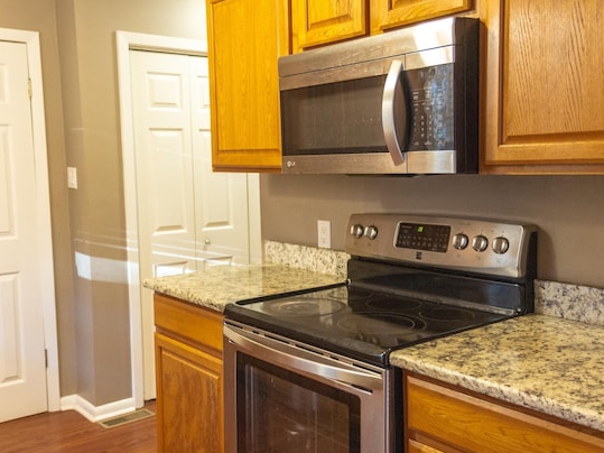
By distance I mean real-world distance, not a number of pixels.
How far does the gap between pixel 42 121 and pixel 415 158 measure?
90.9 inches

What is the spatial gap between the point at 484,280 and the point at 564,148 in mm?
516

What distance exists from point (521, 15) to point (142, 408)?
2.84 metres

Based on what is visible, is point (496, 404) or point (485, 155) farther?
point (485, 155)

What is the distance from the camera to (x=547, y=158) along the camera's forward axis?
1461mm

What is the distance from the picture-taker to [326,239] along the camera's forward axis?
2451 mm

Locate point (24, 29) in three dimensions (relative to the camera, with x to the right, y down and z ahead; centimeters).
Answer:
(-139, -98, 317)

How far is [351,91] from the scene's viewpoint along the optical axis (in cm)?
183

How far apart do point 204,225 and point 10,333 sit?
1.18m

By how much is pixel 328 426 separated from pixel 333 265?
0.87 m

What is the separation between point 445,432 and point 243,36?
59.7 inches

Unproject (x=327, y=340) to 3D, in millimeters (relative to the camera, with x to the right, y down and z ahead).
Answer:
(63, 280, 1575)

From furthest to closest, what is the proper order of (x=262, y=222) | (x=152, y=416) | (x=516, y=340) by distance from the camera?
(x=152, y=416) → (x=262, y=222) → (x=516, y=340)

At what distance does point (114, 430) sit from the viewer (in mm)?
3207

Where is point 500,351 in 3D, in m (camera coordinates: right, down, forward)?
(0.45, 0.28, 1.44)

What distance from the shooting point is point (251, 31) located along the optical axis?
2.23 meters

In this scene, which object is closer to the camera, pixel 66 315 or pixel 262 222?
pixel 262 222

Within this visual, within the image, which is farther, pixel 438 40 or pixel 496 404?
pixel 438 40

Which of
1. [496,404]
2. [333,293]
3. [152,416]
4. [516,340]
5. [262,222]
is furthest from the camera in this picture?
[152,416]

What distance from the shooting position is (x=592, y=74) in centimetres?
137

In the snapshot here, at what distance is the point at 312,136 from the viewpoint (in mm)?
1980

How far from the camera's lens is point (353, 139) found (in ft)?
6.05

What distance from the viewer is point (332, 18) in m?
1.94
